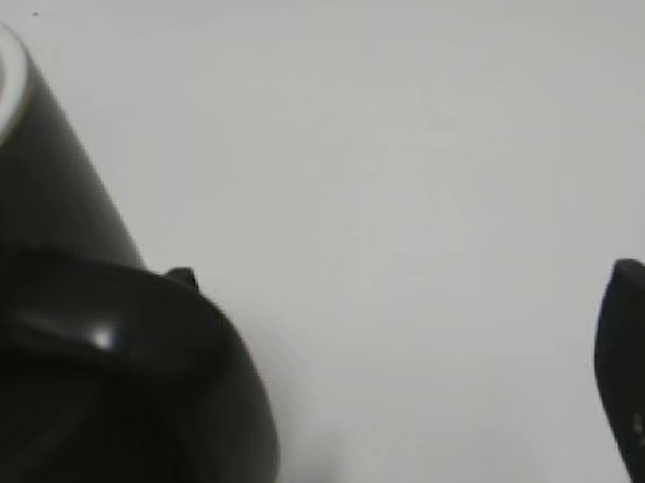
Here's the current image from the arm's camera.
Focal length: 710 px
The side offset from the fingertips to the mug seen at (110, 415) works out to 3.5cm to the left.
